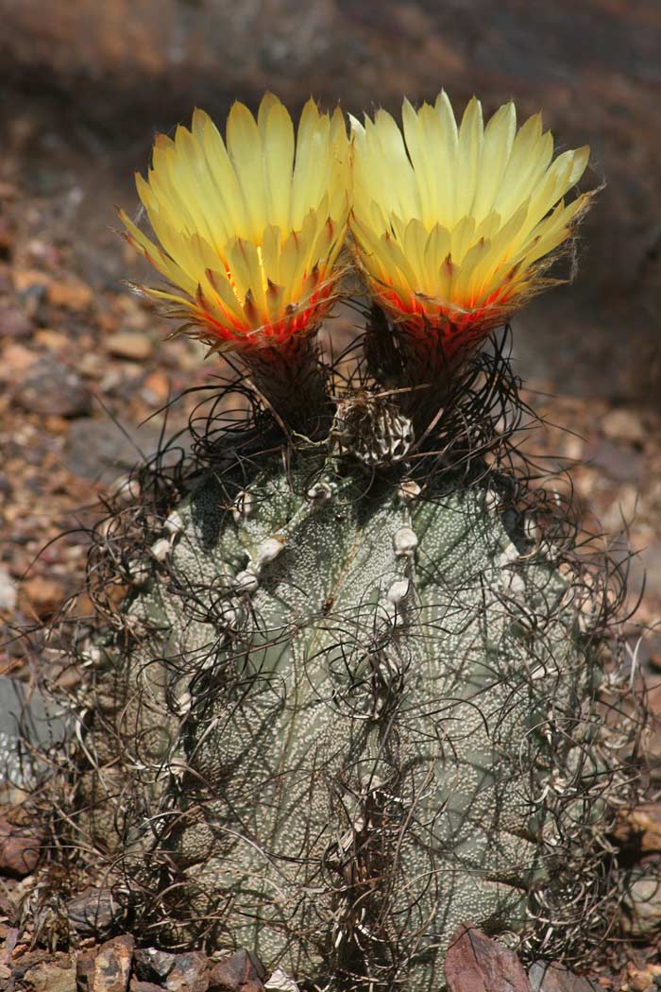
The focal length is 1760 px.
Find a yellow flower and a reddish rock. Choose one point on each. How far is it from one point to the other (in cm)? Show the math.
Yellow flower: at (458, 214), depth ≈ 41.9 cm
Reddish rock: at (54, 390), depth ≈ 66.1 cm
Offset in the image plane ≈ 13.7 cm
Depth offset = 66.1 − 41.9 = 24.2 cm
Straight-line distance = √(offset in the image plane² + depth offset²) = √(13.7² + 24.2²) = 27.8 cm
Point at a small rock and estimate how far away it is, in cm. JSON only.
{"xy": [108, 449], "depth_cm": 64.3}
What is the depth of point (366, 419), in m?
0.435
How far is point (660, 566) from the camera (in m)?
0.658
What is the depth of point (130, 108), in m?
0.807
